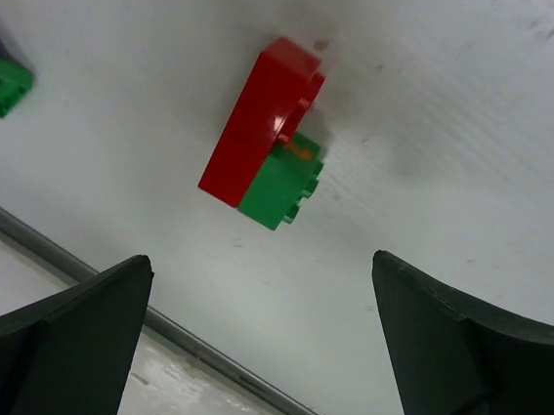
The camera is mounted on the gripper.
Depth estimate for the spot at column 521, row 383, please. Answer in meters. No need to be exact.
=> 0.06 m.
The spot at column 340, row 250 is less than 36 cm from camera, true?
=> Yes.
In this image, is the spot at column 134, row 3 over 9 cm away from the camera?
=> Yes.
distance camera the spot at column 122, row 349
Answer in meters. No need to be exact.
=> 0.12 m.
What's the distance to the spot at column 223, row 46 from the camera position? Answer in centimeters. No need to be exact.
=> 16 cm.
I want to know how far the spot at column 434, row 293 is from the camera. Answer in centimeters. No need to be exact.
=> 10 cm.
